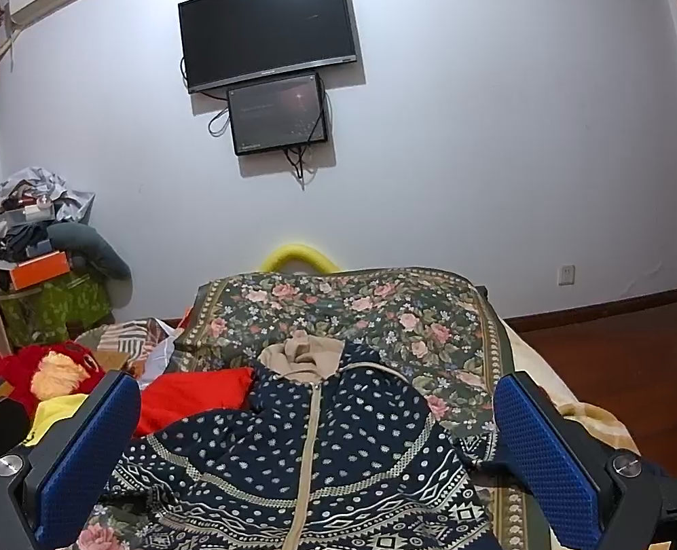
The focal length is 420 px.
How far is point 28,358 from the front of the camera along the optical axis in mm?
768

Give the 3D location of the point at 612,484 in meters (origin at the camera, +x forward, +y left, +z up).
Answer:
(0.066, -0.058, -0.044)

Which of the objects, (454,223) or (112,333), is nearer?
(112,333)

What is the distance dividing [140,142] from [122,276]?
667 millimetres

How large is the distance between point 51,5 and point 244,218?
65.41 inches

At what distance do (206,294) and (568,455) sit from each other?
1.014 metres

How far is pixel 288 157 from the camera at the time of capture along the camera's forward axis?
1.724 metres

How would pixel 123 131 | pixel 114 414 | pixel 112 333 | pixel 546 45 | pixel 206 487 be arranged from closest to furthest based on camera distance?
1. pixel 114 414
2. pixel 206 487
3. pixel 112 333
4. pixel 546 45
5. pixel 123 131

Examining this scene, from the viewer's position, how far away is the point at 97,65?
1630mm

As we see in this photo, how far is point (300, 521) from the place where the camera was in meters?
0.380

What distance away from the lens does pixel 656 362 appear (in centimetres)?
136.4

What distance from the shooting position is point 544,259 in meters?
1.781

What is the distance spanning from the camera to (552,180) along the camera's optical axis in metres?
1.674

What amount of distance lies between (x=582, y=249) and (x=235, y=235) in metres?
1.633

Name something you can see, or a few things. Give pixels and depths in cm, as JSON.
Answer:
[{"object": "jacket", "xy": [299, 495], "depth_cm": 43.3}]

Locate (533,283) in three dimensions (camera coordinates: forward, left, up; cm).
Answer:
(182.0, -91.6, -4.6)

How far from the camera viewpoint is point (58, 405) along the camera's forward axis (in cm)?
68.2

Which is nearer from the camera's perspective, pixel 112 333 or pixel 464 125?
pixel 112 333
